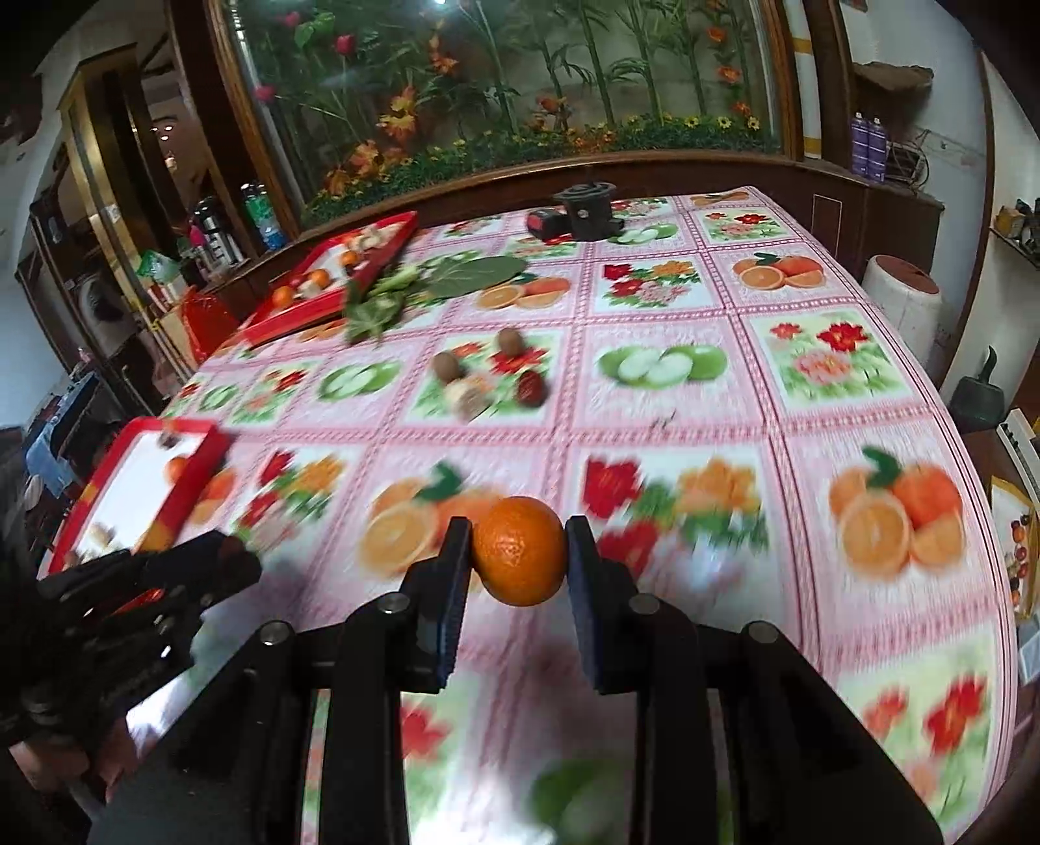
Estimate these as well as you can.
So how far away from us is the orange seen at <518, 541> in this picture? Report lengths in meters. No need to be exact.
The orange seen at <518, 541> is at a depth of 0.10 m.
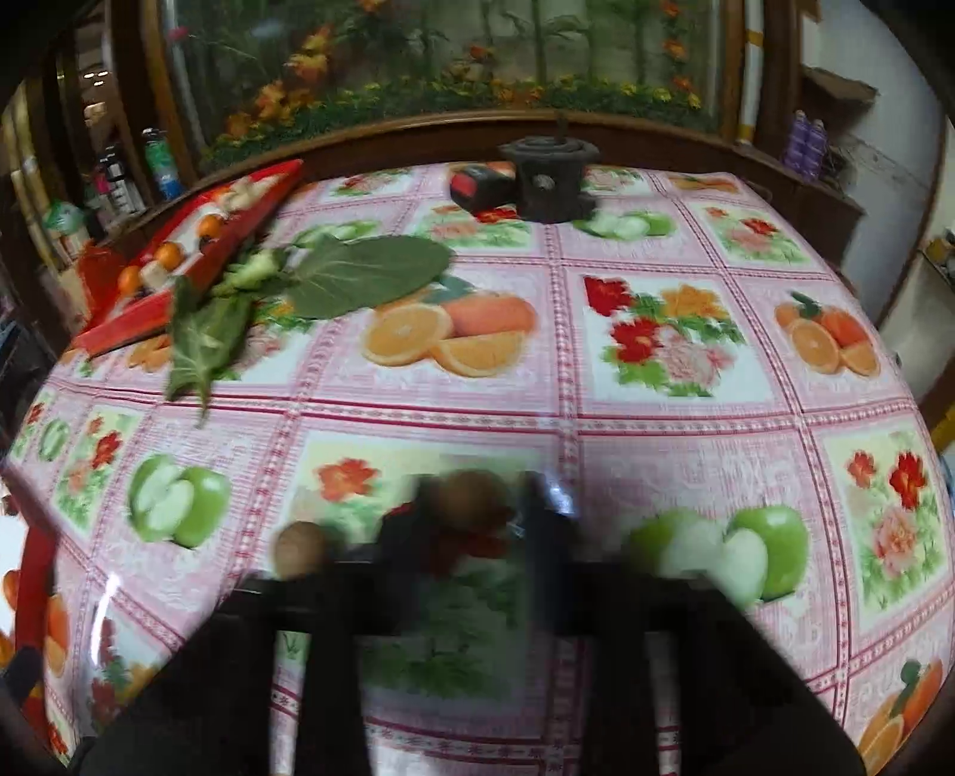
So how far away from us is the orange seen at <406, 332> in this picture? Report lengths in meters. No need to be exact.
The orange seen at <406, 332> is at a depth of 0.18 m.
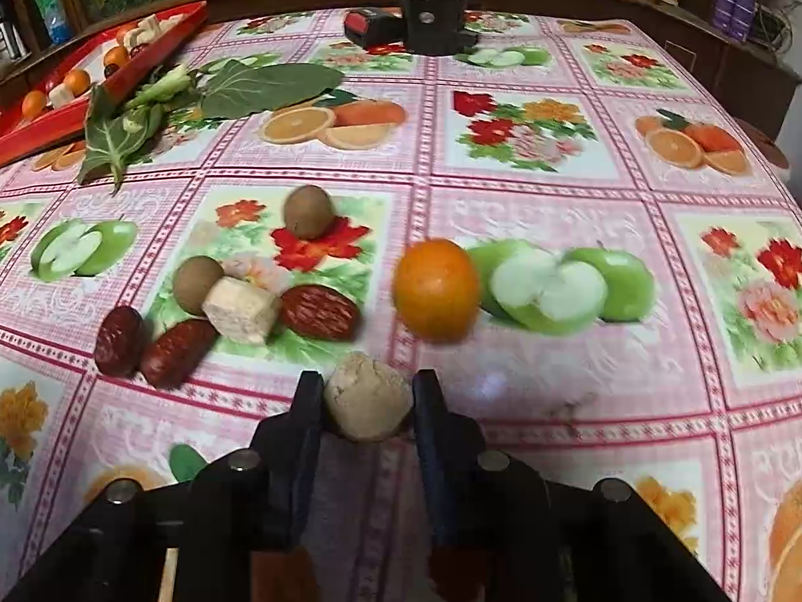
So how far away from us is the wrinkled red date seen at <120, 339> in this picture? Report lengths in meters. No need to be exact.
The wrinkled red date seen at <120, 339> is at a depth of 0.13 m.
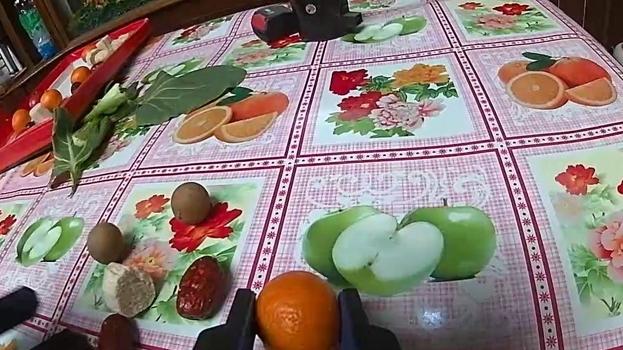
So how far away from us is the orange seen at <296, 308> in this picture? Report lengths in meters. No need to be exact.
The orange seen at <296, 308> is at a depth of 0.10 m.
